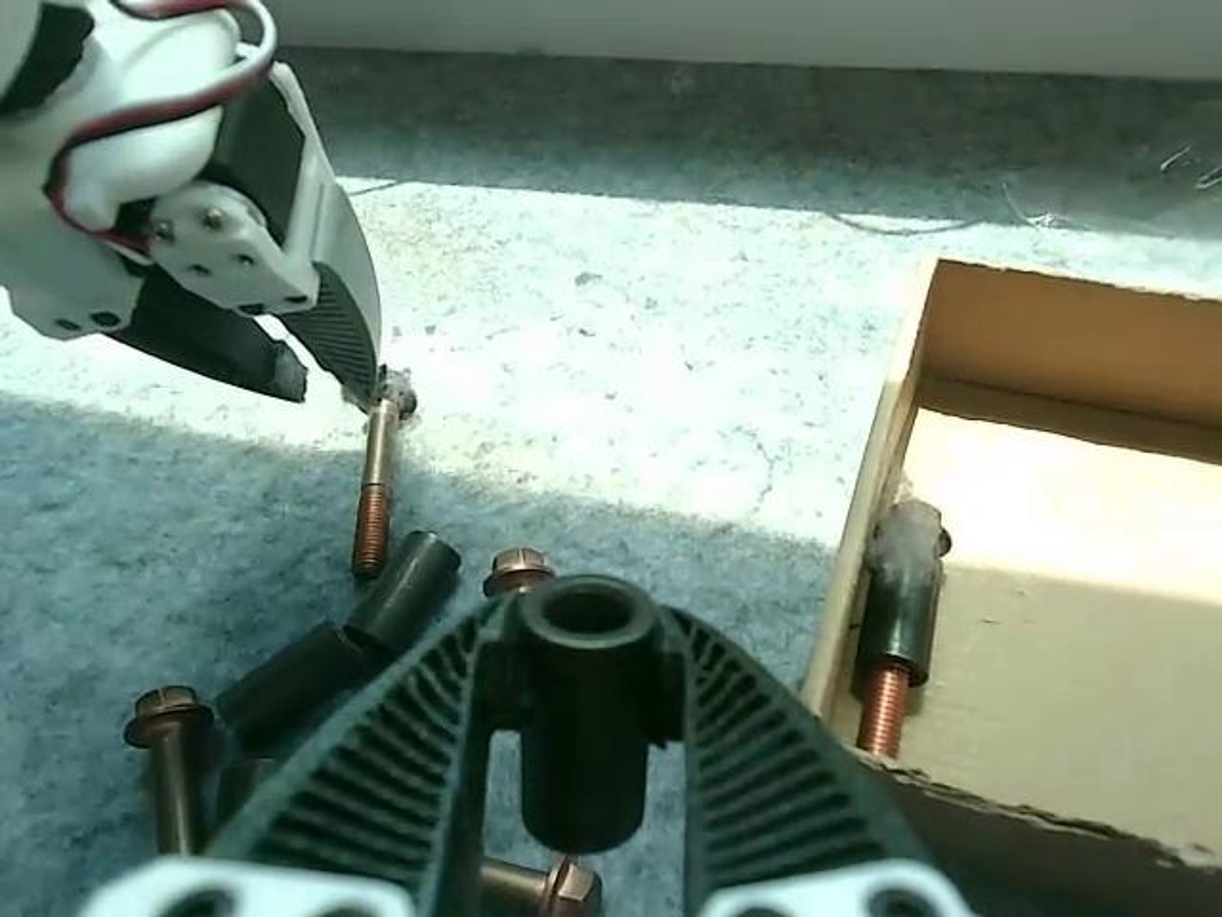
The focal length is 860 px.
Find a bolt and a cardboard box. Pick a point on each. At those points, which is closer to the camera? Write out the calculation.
Bolt: pixel (172, 725), depth ≈ 22.0 cm
Cardboard box: pixel (1051, 409), depth ≈ 27.5 cm
Compare the depths: 22.0 < 27.5
Answer: bolt
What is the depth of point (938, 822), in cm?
17.5
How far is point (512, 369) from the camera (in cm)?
30.8
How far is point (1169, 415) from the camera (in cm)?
26.6
